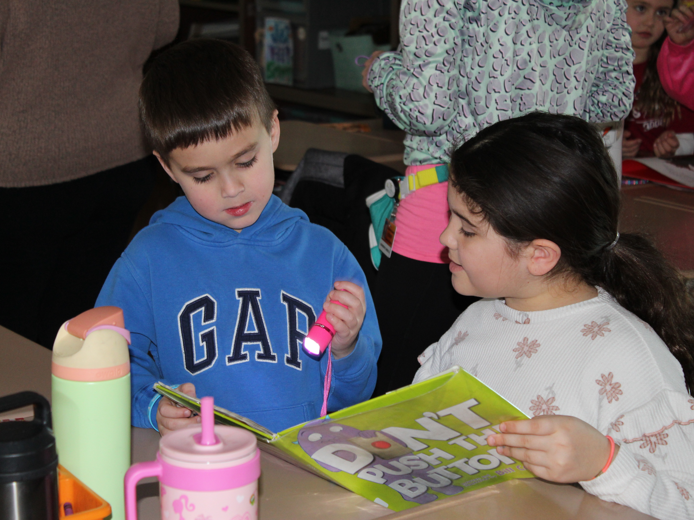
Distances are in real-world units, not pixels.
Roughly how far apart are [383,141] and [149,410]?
204 cm

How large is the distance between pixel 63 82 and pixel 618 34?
1.16 m

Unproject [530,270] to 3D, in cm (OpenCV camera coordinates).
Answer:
(26, 1, 105)

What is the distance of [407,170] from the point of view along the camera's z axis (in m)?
1.58

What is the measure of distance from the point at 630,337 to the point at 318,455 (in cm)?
46

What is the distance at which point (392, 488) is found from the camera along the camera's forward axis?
0.84 m

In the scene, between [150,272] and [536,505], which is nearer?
[536,505]

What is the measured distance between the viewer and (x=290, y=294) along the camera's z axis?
1.14 metres

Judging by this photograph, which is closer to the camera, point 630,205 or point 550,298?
point 550,298

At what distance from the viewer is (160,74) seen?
1100mm

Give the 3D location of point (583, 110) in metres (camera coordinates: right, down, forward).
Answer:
(0.51, -0.32, 1.63)

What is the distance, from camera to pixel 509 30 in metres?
1.40

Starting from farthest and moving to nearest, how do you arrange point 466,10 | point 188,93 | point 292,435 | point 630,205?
point 630,205 → point 466,10 → point 188,93 → point 292,435

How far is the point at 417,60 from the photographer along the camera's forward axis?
1.43 meters

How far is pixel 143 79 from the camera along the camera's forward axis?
47.4 inches

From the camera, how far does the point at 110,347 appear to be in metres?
0.68

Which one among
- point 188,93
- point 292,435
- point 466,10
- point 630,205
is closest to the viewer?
point 292,435

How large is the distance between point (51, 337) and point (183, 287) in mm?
732

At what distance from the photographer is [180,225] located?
3.73 feet

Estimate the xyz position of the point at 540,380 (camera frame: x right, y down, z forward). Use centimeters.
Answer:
(27, 17, 104)

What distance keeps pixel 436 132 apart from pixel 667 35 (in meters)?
1.54

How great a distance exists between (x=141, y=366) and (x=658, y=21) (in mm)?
2220
